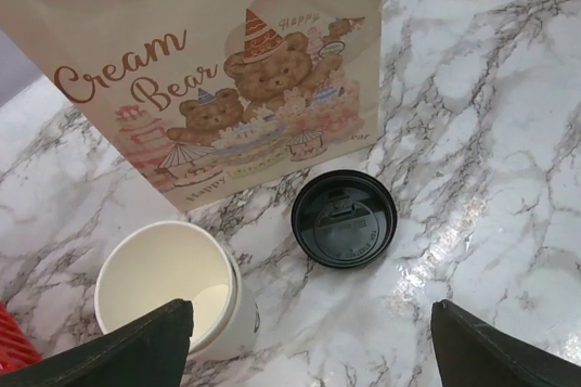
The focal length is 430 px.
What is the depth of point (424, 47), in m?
0.46
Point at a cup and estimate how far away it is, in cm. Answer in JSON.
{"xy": [169, 260], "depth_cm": 30.7}
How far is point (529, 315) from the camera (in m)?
0.36
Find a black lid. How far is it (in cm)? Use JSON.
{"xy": [343, 213], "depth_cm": 38.7}
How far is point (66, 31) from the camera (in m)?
0.22
